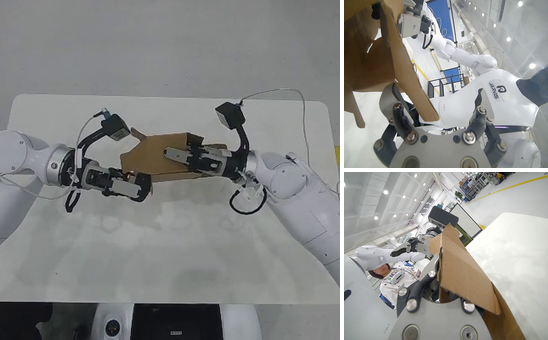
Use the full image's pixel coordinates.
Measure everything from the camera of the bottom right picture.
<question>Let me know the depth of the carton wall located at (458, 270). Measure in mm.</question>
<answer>I'd estimate 72 mm.</answer>
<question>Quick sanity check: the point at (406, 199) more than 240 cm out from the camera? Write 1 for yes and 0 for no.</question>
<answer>1</answer>
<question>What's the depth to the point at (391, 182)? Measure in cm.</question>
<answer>Its depth is about 357.2 cm.</answer>
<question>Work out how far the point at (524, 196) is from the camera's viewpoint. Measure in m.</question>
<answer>About 1.096 m from the camera.</answer>
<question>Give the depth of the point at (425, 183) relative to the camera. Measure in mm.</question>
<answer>The point at (425, 183) sits about 5170 mm away.</answer>
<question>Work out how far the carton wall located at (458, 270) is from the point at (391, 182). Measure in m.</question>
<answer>5.698 m</answer>
